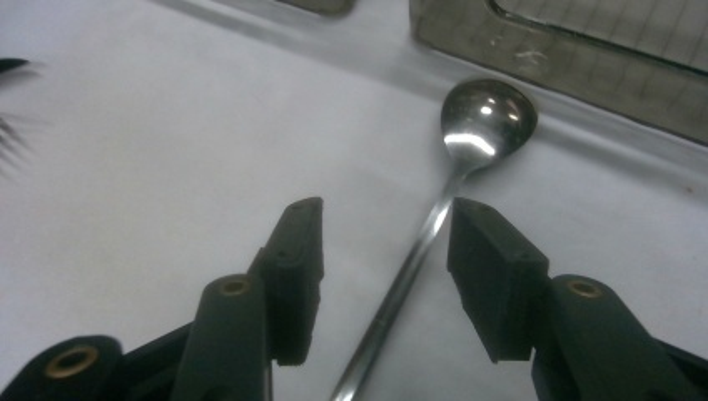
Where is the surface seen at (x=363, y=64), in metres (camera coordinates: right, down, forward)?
(0.005, -0.064, 0.171)

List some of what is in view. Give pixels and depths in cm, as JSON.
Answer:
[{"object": "handle", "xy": [408, 271], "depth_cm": 14.0}]

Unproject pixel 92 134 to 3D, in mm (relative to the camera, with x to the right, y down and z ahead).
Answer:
(-133, -34, 183)

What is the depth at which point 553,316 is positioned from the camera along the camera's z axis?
0.063 m

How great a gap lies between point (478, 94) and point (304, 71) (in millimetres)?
81

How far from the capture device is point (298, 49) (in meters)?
0.179

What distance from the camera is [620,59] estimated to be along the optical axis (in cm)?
12.0

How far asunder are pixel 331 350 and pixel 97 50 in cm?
20.4

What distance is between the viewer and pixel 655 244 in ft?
0.424

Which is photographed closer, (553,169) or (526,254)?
(526,254)

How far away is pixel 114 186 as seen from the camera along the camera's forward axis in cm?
17.2

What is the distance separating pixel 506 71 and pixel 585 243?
0.076 m

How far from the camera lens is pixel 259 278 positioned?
0.070 meters

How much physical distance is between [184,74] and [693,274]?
23.2cm

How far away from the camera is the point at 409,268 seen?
0.140m

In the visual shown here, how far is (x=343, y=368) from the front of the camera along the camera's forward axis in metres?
0.133

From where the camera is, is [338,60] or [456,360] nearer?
[456,360]

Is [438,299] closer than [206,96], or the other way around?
[438,299]
